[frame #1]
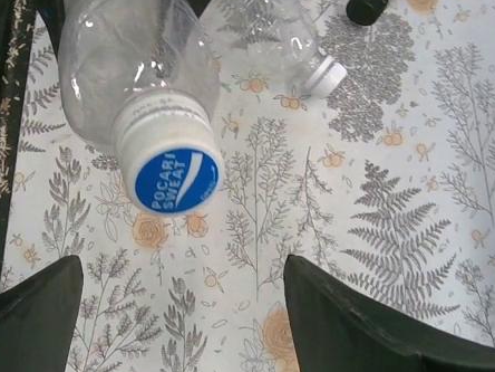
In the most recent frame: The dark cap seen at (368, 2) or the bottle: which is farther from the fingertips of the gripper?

the dark cap

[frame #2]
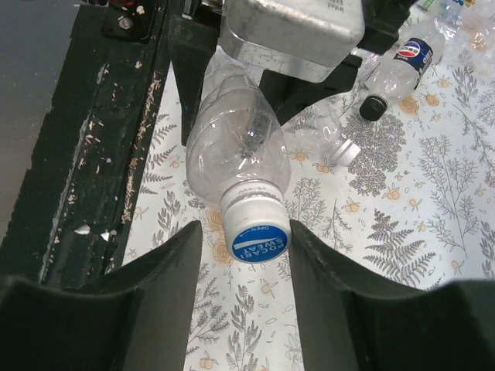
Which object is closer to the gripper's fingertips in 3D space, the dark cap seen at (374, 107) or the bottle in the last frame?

the bottle

